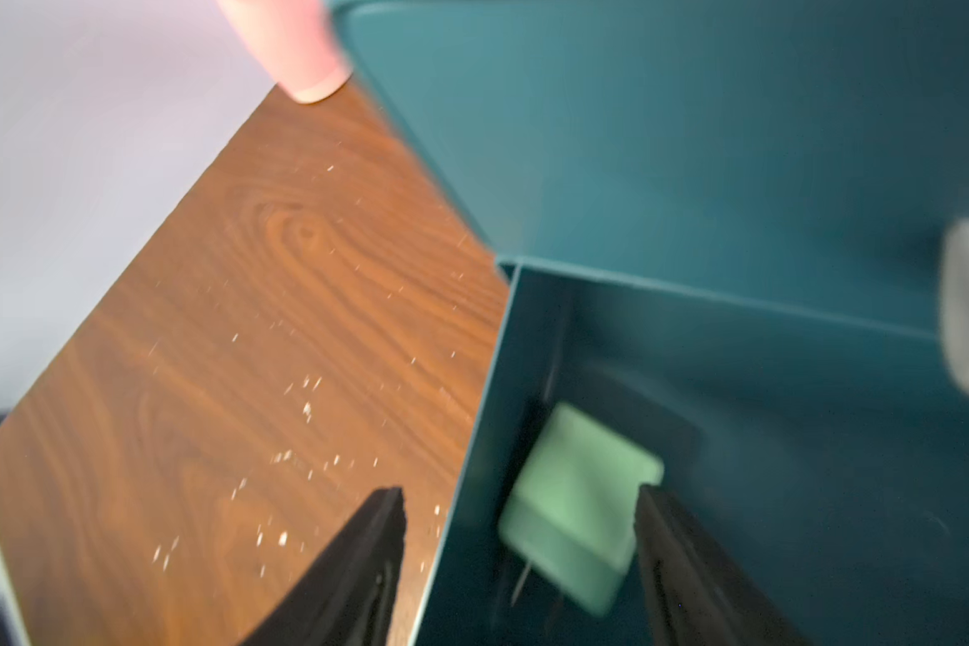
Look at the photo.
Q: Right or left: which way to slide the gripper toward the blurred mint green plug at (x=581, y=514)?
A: right
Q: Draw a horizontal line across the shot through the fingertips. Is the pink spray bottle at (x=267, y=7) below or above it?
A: above
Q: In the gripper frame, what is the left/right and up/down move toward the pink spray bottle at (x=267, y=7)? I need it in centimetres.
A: left 21.4 centimetres, up 11.9 centimetres
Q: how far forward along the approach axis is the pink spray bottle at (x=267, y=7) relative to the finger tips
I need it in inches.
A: around 14.7 inches
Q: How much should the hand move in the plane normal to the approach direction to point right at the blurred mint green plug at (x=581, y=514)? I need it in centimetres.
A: right 2.1 centimetres, down 3.2 centimetres
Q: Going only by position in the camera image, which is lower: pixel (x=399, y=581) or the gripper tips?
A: pixel (x=399, y=581)
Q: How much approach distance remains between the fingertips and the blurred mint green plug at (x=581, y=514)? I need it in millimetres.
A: around 24 millimetres
